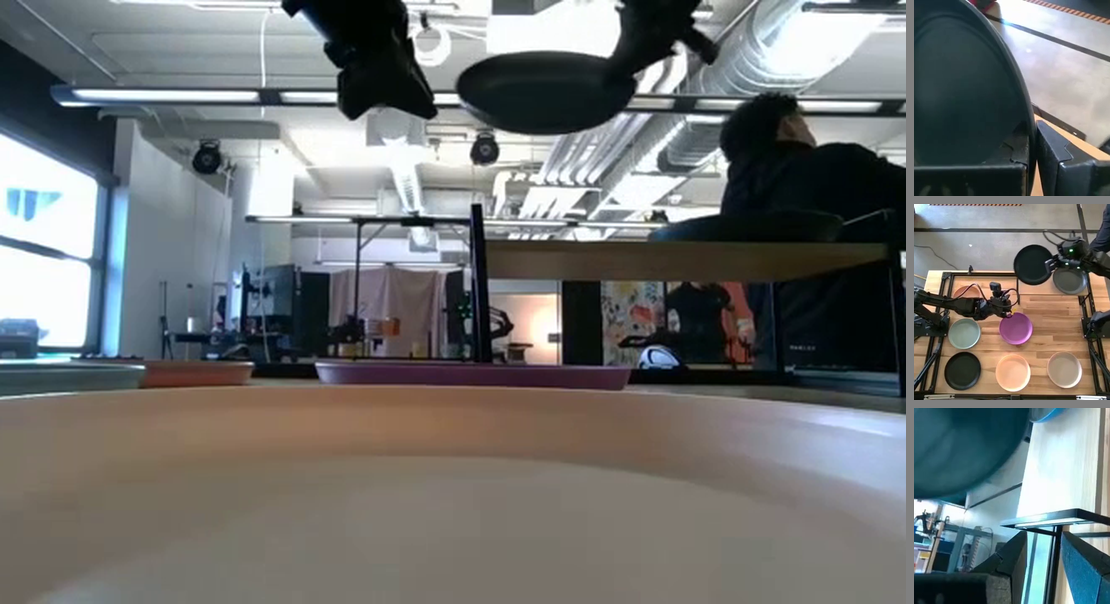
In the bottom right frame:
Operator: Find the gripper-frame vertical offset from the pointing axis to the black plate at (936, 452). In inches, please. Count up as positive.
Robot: +1.8
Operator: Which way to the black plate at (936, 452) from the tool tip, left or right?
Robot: left
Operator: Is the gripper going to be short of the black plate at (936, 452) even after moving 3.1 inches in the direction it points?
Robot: Yep.
